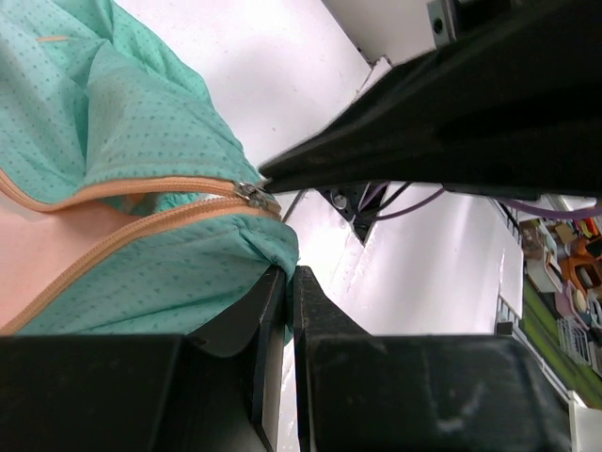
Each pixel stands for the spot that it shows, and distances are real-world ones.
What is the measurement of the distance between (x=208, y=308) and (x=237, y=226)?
1.60 inches

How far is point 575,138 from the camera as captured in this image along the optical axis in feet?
0.292

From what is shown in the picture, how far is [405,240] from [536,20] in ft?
1.724

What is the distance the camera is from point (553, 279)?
88.44 inches

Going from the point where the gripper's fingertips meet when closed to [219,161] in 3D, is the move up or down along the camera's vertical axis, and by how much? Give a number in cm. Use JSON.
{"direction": "up", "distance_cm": 4.5}

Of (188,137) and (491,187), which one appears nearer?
(491,187)

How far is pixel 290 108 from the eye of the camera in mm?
494

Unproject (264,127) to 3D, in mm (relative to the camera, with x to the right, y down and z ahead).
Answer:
(-48, -128, 453)

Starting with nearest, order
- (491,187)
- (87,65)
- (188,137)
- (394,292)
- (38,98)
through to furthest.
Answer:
(491,187) < (188,137) < (38,98) < (87,65) < (394,292)

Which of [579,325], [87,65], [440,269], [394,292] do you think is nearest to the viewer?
[87,65]

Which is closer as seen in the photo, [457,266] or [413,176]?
[413,176]

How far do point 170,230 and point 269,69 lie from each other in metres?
0.409

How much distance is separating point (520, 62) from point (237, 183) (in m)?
0.099

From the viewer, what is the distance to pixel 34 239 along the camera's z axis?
25.0 cm

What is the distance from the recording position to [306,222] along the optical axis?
0.458m

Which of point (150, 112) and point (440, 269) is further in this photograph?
point (440, 269)

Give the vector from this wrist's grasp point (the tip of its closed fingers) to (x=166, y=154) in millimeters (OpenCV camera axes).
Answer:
(-52, -49, 6)

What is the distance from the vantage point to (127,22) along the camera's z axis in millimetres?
324

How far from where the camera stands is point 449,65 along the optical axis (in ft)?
0.330

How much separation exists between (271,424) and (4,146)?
0.870 feet

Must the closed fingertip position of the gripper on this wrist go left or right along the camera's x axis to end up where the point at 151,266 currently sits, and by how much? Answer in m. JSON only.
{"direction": "left", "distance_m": 0.056}

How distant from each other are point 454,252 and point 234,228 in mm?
641

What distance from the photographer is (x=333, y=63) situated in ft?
1.960

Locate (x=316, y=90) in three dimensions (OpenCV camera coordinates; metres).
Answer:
(0.019, -0.208, 0.544)

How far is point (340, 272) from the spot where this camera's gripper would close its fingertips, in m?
0.331

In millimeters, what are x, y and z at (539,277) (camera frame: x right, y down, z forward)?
(1458, 284, 2256)

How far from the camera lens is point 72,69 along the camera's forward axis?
0.271 meters
